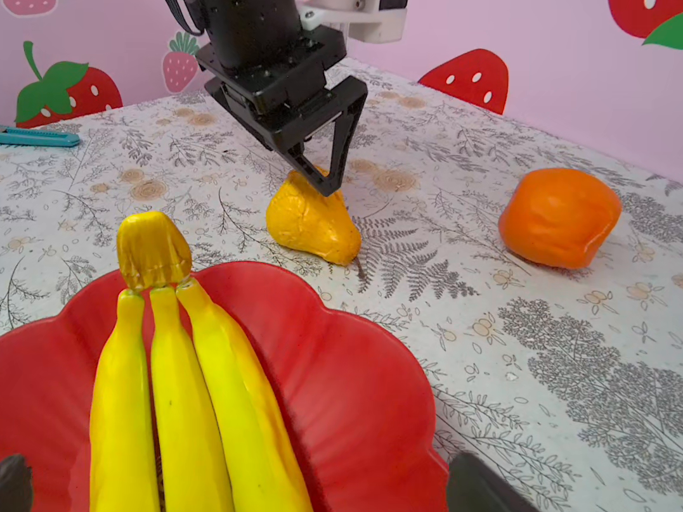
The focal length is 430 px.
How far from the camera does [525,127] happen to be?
61.7cm

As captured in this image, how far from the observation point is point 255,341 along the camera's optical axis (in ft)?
0.90

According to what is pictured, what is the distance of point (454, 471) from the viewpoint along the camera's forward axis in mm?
102

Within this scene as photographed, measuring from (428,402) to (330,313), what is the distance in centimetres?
6.9

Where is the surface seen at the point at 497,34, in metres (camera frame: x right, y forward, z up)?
(0.208, 0.654, 0.292)

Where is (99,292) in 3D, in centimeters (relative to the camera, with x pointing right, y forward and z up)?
(-15.5, 24.7, -2.3)

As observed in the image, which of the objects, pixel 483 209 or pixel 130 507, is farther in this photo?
pixel 483 209

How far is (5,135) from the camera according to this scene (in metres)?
0.47

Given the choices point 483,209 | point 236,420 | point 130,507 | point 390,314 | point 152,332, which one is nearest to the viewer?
point 130,507

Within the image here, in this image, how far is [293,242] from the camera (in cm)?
35.9

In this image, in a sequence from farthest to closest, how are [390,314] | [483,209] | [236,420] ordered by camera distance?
[483,209] → [390,314] → [236,420]

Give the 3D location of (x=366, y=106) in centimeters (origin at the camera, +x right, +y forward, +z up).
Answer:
(3.0, 64.4, 20.6)

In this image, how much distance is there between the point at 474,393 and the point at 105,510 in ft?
0.73

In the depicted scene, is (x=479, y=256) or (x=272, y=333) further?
(x=479, y=256)

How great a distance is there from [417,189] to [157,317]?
32.6cm

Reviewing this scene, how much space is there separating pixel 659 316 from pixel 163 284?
1.159 feet

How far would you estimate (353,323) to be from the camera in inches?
10.14

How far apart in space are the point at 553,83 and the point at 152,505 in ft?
2.12

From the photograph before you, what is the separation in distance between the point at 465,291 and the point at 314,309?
0.15 m

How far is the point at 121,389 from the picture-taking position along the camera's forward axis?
0.20 metres

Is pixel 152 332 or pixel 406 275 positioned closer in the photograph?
pixel 152 332

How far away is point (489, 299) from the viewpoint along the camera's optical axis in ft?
1.19

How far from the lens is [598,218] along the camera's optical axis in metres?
0.36
